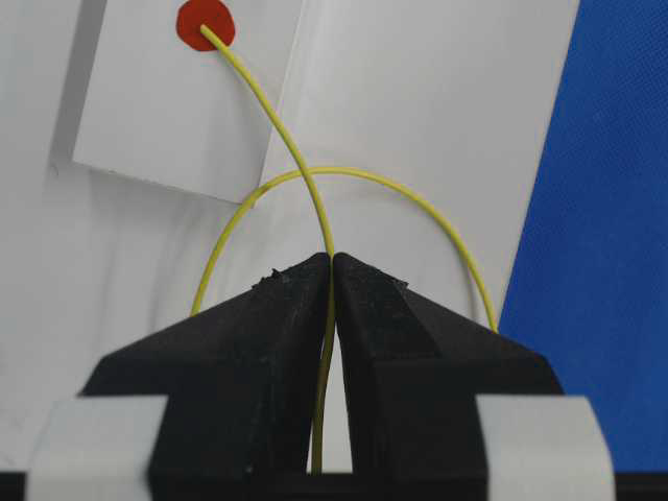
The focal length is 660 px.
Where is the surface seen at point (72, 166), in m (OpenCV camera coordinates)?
(-0.080, -0.025, 0.213)

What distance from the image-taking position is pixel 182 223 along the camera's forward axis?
21.7cm

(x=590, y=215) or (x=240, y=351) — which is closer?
(x=240, y=351)

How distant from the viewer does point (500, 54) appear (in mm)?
221

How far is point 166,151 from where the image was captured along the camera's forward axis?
0.198 metres

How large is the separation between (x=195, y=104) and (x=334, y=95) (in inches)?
1.86

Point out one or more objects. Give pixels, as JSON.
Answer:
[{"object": "solder", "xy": [279, 136]}]

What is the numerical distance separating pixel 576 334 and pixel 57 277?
18.0 cm

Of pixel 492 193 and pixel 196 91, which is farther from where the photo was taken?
pixel 492 193

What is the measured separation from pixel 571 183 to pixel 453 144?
4.6 cm

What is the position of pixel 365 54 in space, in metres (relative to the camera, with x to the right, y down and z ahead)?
(0.014, -0.063, 0.218)

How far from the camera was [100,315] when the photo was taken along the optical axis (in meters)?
0.217

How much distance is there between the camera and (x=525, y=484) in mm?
63

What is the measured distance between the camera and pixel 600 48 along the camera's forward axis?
22.9cm

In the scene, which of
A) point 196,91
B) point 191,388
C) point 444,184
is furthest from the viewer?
point 444,184

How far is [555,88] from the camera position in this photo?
0.224m

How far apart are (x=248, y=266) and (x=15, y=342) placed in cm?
8.0

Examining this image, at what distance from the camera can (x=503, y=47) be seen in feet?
0.726
